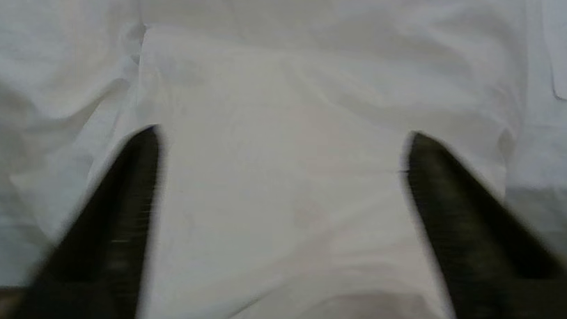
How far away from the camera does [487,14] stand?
0.368m

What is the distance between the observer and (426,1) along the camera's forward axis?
36.0 cm

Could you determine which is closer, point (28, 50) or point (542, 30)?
point (28, 50)

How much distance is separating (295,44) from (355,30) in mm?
49

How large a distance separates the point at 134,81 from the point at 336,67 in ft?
0.584

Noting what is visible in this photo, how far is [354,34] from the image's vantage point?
0.364 m

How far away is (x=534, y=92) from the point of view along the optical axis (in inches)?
16.58

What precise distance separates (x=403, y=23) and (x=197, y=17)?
17.2cm

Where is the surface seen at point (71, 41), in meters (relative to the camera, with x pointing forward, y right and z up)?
(0.381, -0.185, 0.103)

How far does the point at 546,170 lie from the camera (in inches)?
15.55

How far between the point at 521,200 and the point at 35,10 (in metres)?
0.449

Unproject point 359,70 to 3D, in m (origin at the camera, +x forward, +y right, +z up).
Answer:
(0.365, 0.060, 0.070)

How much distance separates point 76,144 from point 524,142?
39.5cm

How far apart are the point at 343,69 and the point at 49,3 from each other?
0.844ft

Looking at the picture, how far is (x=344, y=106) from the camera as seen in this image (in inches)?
14.46

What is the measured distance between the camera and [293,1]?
1.213 ft

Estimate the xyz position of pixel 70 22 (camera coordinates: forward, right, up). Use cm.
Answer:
(38.3, -18.6, 12.0)

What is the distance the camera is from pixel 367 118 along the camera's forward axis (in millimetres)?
364

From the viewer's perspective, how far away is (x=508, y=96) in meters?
0.387
